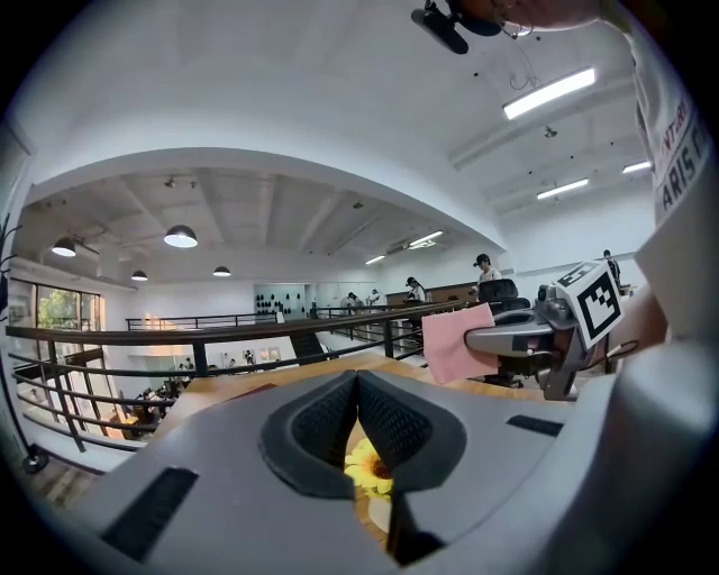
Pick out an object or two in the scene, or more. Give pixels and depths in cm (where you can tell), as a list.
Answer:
- cloth (456, 345): 20.3 cm
- sunflower (366, 467)

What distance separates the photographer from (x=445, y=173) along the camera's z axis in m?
2.331

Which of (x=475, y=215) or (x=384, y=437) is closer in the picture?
(x=384, y=437)

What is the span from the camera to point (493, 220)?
11.440 feet

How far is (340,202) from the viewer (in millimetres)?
3743

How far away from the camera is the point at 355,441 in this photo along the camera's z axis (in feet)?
1.020

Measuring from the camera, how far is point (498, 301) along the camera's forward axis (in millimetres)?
1083

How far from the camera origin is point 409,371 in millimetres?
697

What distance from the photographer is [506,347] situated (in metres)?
0.151

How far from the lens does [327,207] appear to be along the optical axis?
3902 mm

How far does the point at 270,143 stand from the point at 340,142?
664 millimetres

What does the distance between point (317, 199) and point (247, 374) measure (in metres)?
3.890

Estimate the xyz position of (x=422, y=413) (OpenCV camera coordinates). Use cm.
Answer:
(2.7, 5.1, 5.8)

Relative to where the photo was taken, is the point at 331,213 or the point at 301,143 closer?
the point at 301,143

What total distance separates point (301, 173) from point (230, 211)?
3583mm

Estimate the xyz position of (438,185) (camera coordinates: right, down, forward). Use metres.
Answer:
(1.179, -1.485, 2.070)

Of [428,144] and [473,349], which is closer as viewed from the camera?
[473,349]

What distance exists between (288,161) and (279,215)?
351.4cm
